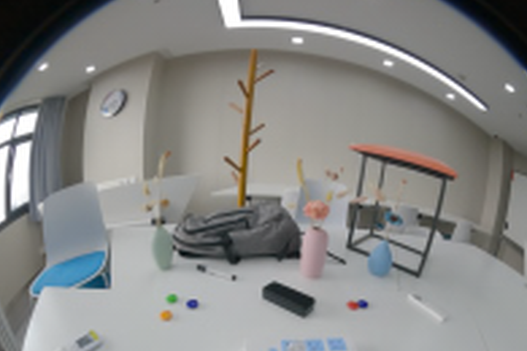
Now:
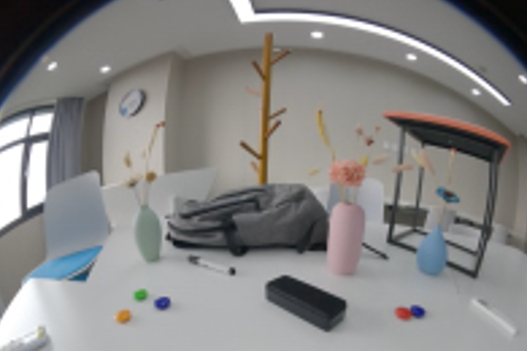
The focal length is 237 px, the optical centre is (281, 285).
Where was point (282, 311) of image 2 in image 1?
[274, 306]
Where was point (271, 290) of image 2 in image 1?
[266, 292]
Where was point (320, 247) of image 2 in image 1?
[294, 255]
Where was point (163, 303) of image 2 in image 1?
[193, 304]
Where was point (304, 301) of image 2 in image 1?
[288, 299]
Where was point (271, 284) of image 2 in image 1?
[266, 288]
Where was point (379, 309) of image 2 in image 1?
[337, 302]
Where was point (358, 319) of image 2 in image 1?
[323, 310]
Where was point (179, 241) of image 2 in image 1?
[185, 252]
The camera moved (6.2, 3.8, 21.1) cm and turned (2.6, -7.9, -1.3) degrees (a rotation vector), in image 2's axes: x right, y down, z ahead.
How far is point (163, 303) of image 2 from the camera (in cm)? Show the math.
Match in image 1: (193, 304)
Lens distortion: too large to triangulate
Depth ≈ 36.5 cm
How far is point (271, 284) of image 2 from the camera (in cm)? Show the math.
Match in image 1: (266, 288)
Lens distortion: small
Corrected for the turn = (266, 288) rotated by (-2.6, 7.9, 1.3) degrees = (299, 299)
Shift in x = 299 - 271 = 28 px
Pixels from centre = 299 - 281 = 18 px
Depth = (focal length · move right - pixels from centre · move ahead) / shift = (237 · 6.2 - 18 · 21.1) / 28 = (1469.4 - 379.8) / 28 = 1089.6 / 28 = 38.9 cm
